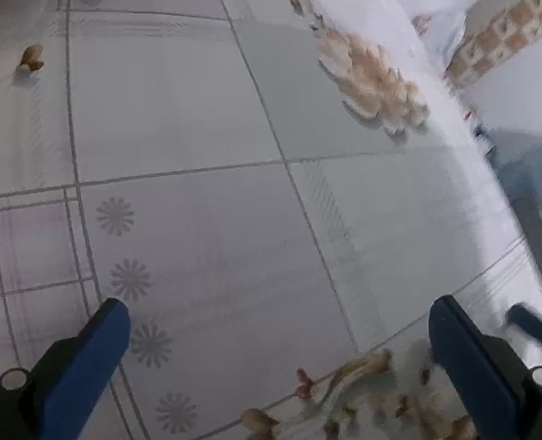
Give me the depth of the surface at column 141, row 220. 13.4 cm.
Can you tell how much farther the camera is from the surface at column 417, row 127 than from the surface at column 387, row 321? 8.6 cm.
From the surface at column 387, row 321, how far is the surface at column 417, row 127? 15.7 cm.
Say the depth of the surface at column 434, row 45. 131.7 cm.
